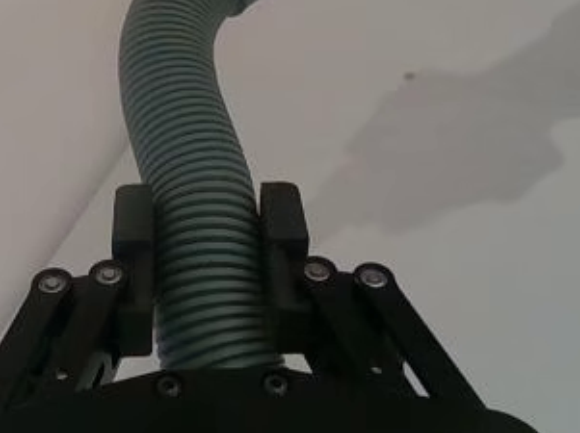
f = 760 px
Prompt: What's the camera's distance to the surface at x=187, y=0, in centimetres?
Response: Close to 18.0 centimetres.

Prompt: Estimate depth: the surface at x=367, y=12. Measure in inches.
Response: Roughly 18.2 inches.

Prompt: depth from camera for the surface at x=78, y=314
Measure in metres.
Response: I'd estimate 0.134 metres.

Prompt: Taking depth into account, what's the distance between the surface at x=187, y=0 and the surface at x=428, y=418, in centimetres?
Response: Close to 11.5 centimetres.

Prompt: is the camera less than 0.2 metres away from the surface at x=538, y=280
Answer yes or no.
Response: No

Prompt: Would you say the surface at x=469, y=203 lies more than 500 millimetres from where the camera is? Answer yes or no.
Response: No

